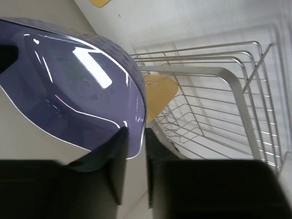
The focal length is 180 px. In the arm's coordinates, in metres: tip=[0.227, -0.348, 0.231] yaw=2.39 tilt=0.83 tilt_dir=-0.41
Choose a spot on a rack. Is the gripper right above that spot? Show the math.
Rack: pixel (237, 91)
Spot straight below the gripper: (267, 12)
Gap right in the image ≈ 0.036 m (as if seen from straight overhead; perspective puts the point's pixel left of the landing spot)
Gap up in the image ≈ -0.015 m
Image right, in the arm's axes = (cos(yaw), sin(yaw)) = (cos(2.39), sin(2.39)) = (-0.731, 0.683)
Image up, in the arm's axes = (-sin(yaw), cos(yaw)) = (-0.683, -0.731)
Move = gap right · image right + gap up · image up = 0.036 · (-0.731, 0.683) + (-0.015) · (-0.683, -0.731) = (-0.016, 0.036) m
Goal = tip + move = (0.227, -0.348) + (-0.016, 0.036) = (0.211, -0.312) m
Distance to move = √((-0.016)² + 0.036²) = 0.039 m
Lined up (within 0.02 m)? 0.039 ≥ 0.02, so no
